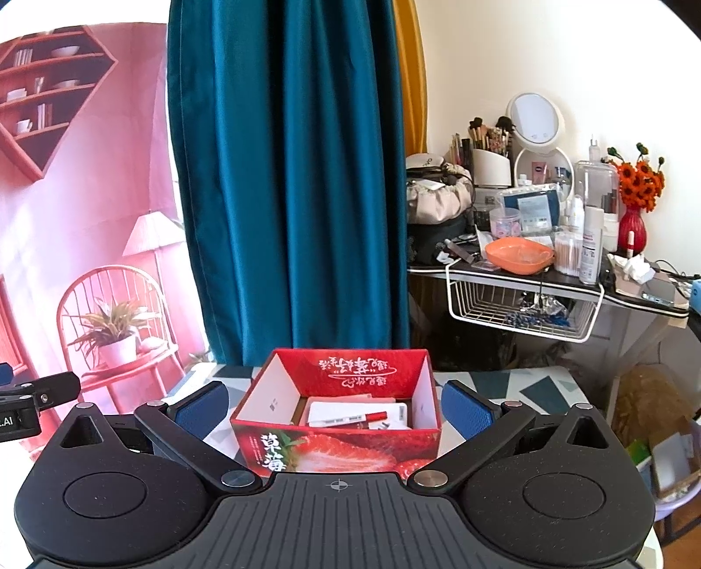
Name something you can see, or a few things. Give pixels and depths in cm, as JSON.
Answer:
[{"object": "patterned table", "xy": [525, 390], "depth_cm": 62.4}, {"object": "red strawberry-print box", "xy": [341, 451], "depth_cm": 43.3}, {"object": "red cap", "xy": [377, 416], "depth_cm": 55.0}, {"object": "cluttered vanity shelf", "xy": [547, 275], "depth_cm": 58.1}, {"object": "orange bowl", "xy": [520, 256], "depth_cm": 59.7}, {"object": "teal curtain", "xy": [284, 175], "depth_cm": 60.9}]

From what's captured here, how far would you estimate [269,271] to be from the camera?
0.69 m

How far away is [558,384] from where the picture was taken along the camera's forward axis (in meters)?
0.62

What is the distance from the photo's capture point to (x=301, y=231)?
648mm

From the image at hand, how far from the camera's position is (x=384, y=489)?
0.178ft

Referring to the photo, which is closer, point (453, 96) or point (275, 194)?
point (275, 194)

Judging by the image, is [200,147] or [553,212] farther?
[553,212]

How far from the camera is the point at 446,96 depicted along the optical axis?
89.3cm

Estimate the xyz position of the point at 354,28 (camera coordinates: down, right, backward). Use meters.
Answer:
(-0.573, 0.038, -0.494)

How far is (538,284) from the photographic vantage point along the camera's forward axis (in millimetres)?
568

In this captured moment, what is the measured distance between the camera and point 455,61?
2.712 feet

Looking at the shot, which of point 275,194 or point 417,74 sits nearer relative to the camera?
point 275,194

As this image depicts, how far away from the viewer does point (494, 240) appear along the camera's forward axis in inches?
29.23

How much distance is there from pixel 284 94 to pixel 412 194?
14.08 inches

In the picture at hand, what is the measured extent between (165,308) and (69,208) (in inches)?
19.31

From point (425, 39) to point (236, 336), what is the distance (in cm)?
116.2

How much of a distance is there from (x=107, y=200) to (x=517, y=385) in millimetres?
1243

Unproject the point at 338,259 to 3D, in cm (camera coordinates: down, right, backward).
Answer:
(-10.3, 0.7, -72.1)
